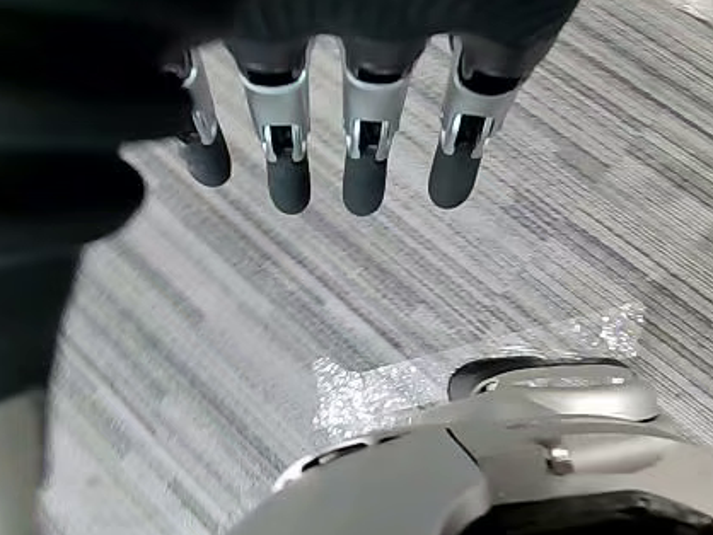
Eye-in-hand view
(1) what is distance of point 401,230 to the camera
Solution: Approximately 61.0 centimetres
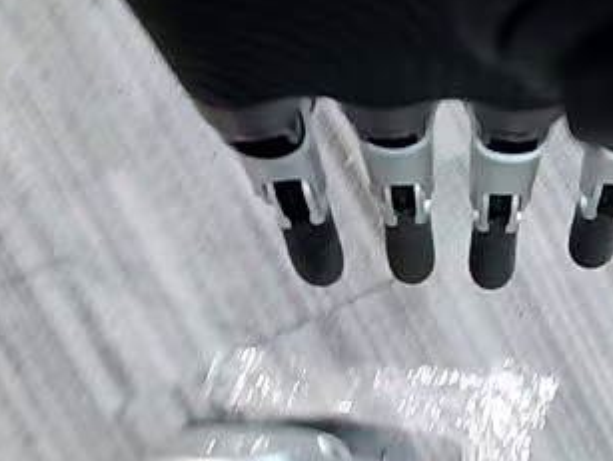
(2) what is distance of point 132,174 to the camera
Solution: Approximately 59.3 centimetres
